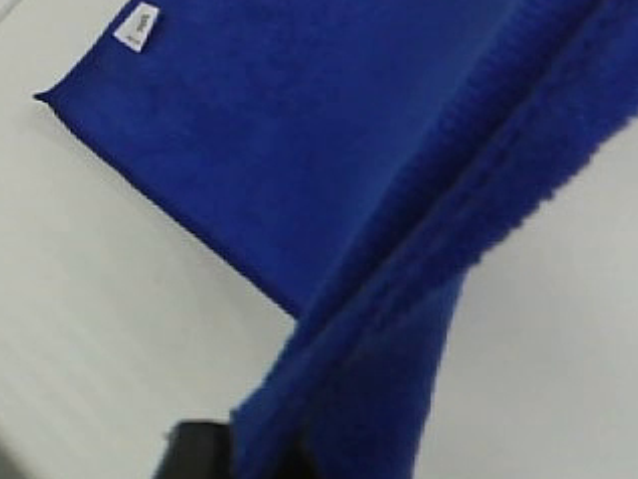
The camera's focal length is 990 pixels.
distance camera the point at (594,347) 47 cm.
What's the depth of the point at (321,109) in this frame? 50 cm.
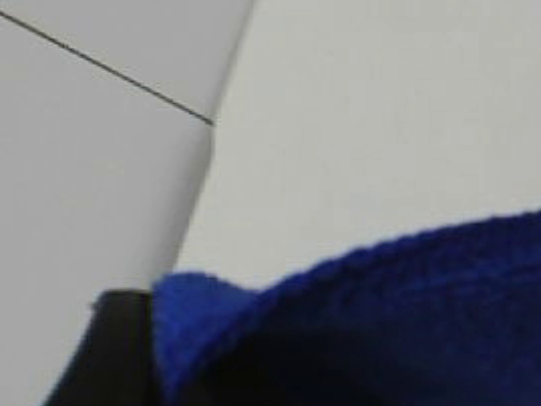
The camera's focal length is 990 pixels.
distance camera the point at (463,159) 84 cm.
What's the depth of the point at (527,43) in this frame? 83 cm.
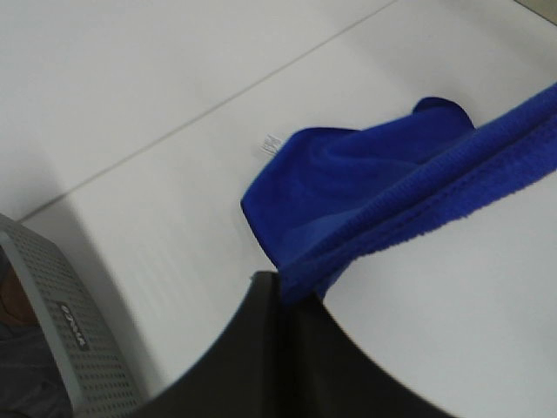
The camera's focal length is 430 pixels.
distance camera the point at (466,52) 62 cm.
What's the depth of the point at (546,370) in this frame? 46 cm.
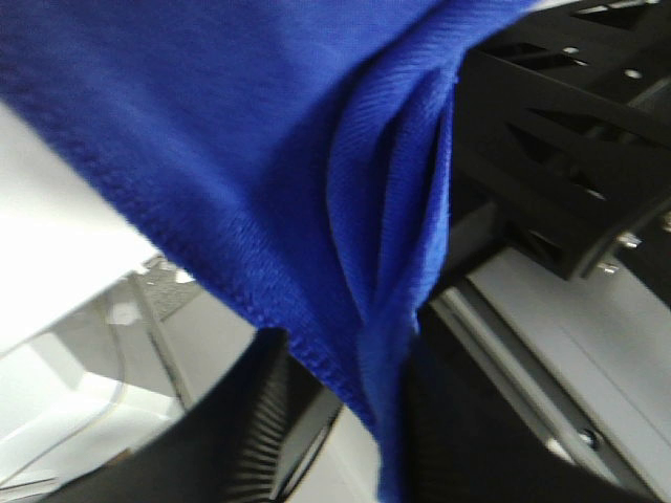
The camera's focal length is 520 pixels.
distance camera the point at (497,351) 40 cm.
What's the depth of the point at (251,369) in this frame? 10 cm.
